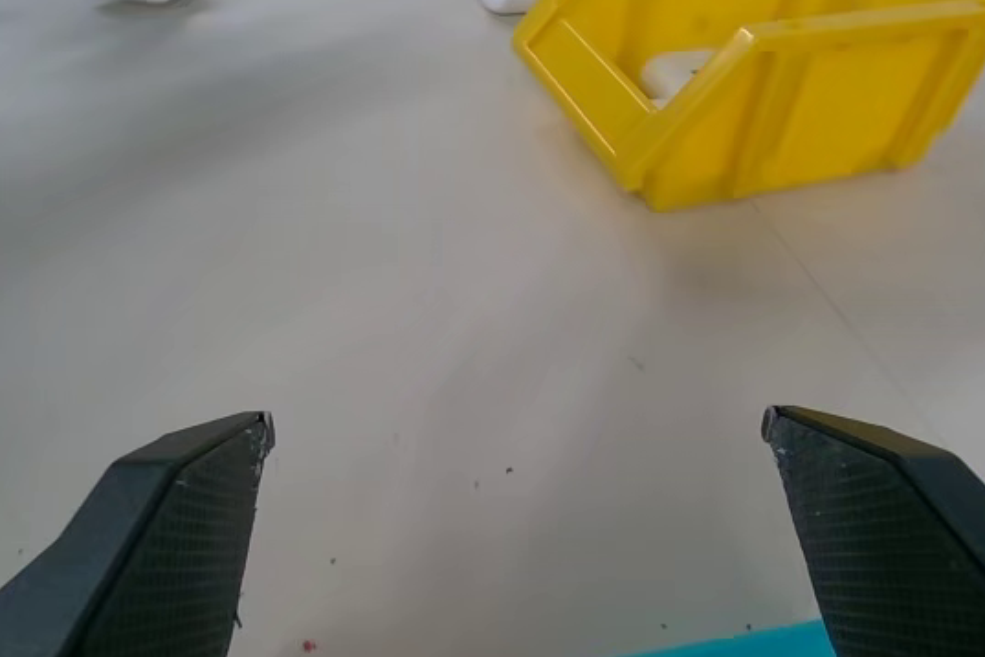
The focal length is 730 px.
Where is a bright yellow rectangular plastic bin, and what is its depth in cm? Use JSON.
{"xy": [793, 61], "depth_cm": 25.2}
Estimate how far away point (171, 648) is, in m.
0.069
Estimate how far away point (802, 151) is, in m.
0.290
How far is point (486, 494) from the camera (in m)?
0.206
